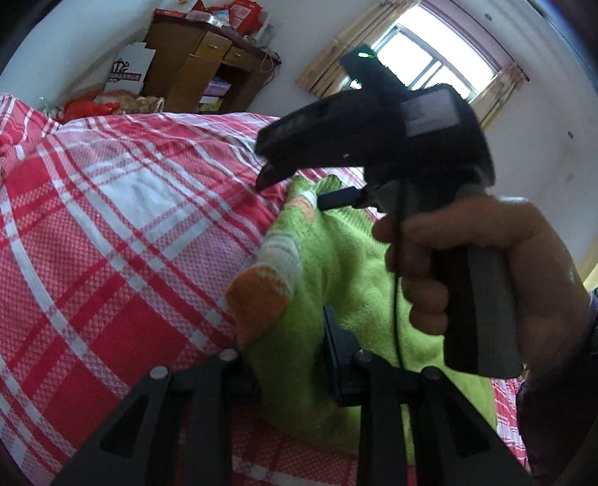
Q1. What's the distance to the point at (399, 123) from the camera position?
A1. 0.092 m

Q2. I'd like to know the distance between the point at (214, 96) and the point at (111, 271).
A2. 1.896 m

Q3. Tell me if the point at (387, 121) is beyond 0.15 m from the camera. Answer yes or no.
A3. no

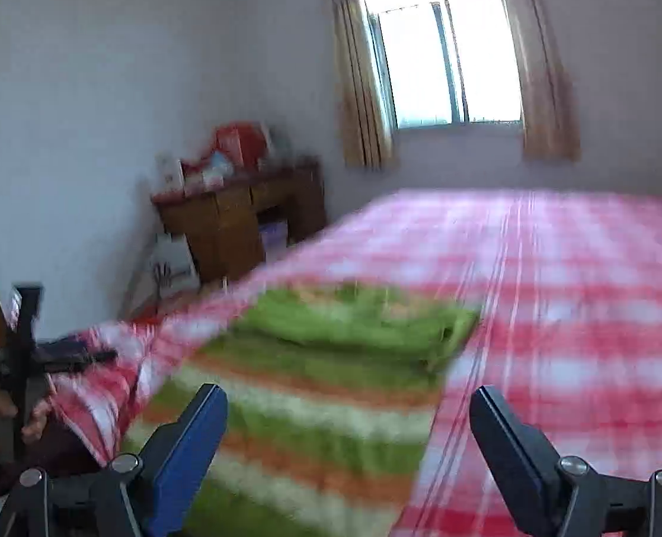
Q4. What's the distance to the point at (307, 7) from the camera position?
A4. 2.369 m

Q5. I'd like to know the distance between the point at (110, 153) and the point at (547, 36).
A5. 2.770 m

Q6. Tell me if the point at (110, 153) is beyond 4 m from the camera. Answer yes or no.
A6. no

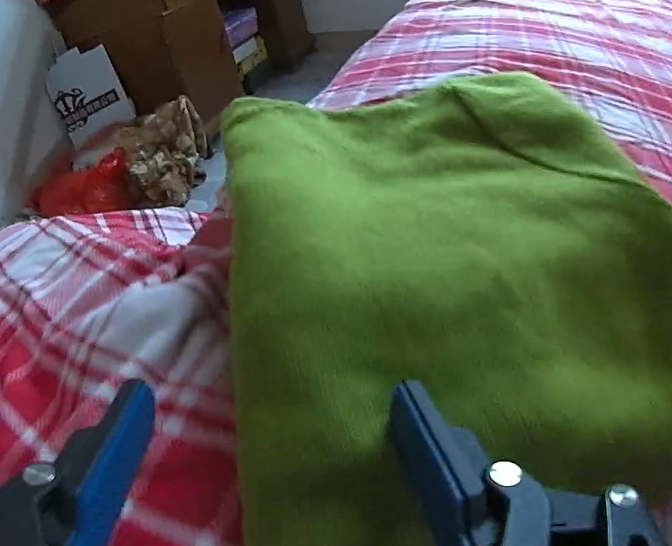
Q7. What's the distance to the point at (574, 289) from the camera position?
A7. 0.138 m

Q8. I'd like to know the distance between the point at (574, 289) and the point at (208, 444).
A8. 0.145 m

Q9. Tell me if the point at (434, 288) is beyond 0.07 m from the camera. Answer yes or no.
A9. yes

